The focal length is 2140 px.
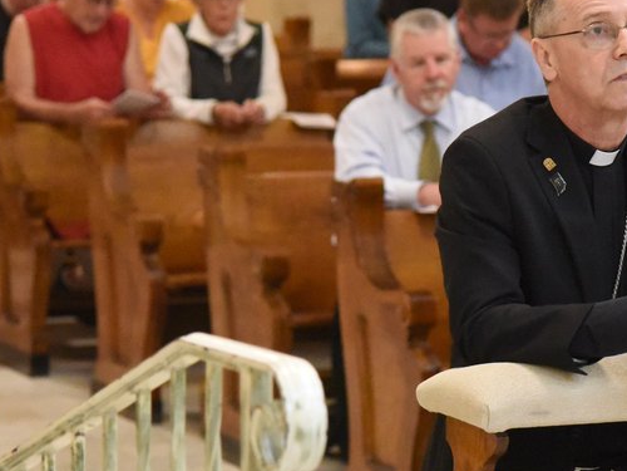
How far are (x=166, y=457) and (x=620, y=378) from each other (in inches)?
160

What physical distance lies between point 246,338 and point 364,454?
84 cm

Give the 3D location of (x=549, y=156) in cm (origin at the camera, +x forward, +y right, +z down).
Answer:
(306, 34, -11)

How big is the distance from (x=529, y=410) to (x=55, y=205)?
546 centimetres

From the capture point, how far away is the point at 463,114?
6.10 meters

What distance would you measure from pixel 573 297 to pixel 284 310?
3.49 m

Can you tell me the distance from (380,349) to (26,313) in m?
2.40

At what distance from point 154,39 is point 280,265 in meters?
3.17

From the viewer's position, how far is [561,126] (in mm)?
3090

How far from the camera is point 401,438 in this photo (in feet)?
19.1

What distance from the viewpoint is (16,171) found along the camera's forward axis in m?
8.06

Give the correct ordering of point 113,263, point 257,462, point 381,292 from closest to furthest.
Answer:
point 257,462 < point 381,292 < point 113,263

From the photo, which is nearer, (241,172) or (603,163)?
(603,163)

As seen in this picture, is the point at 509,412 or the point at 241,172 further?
the point at 241,172

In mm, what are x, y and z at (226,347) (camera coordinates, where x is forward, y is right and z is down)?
(2786, -112, 144)

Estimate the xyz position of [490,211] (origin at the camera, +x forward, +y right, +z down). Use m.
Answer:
(3.03, 0.25, -0.03)

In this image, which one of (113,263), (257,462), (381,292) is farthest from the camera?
(113,263)

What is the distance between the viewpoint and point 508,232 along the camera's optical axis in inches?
120

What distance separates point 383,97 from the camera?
6132mm

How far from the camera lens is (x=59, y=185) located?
8.21 meters

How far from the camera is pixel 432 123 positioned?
6.11m

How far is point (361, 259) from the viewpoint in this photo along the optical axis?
232 inches

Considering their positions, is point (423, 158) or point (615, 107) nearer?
point (615, 107)
